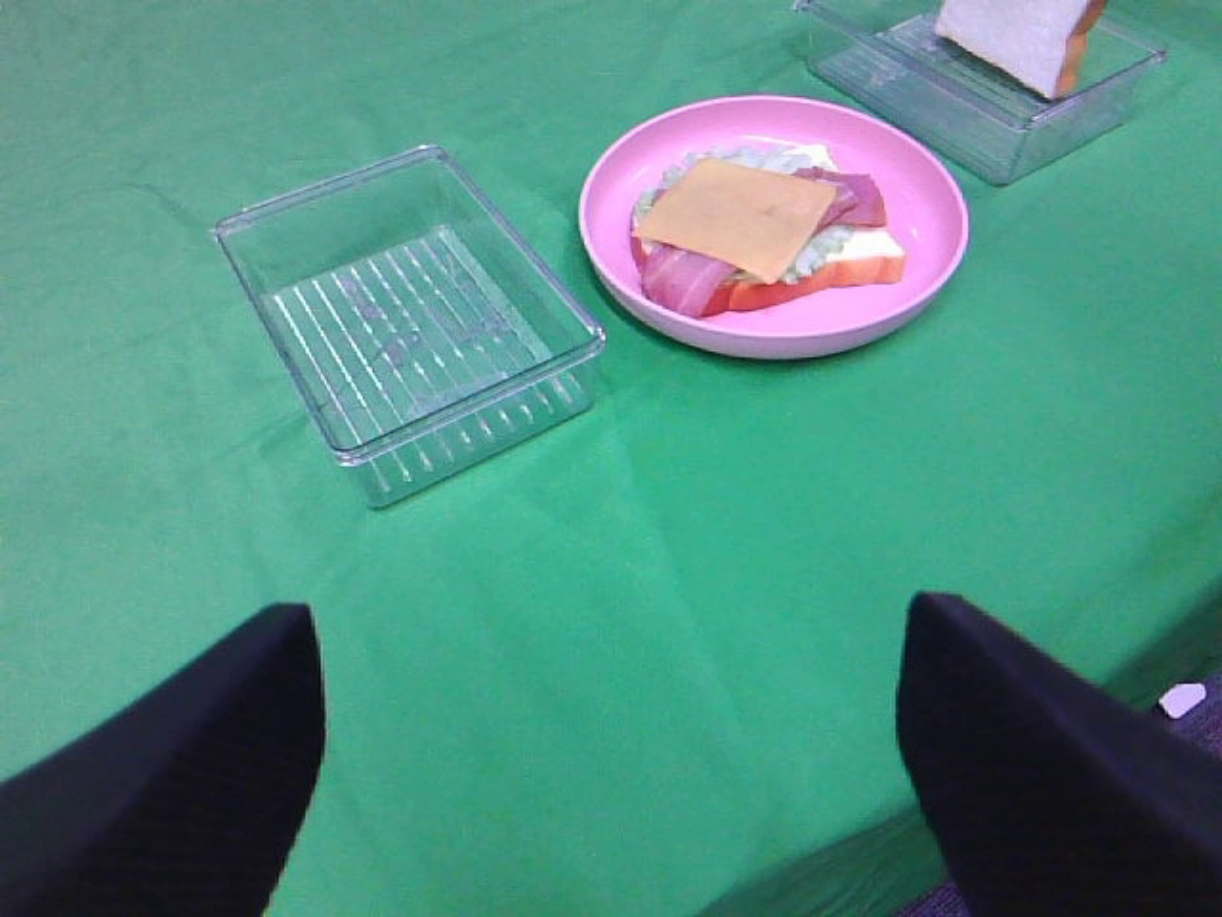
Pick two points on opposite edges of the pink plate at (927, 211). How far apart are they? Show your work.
Physical size: about 20.7 cm
Edges: (581, 227), (967, 227)
Size in the image = 967 - 581 = 386 px
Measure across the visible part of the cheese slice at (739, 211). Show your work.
Physical size: about 8.3 cm
Edges: (672, 187), (808, 236)
Size in the image = sqrt((808 - 672)^2 + (236 - 187)^2) = 145 px
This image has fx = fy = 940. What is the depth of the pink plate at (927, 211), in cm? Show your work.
Distance from the camera = focal length * physical size / size in the image = 940 * 20.7 / 386 = 50.4 cm
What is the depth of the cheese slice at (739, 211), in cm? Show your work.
Distance from the camera = focal length * physical size / size in the image = 940 * 8.3 / 145 = 53.8 cm
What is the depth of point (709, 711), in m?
0.369
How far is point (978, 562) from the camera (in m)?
0.408
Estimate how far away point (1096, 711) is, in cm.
8.8
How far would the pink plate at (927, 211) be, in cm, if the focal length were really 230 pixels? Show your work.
Distance from the camera = focal length * physical size / size in the image = 230 * 20.7 / 386 = 12.3 cm
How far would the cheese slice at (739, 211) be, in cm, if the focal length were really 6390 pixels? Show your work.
Distance from the camera = focal length * physical size / size in the image = 6390 * 8.3 / 145 = 365.8 cm
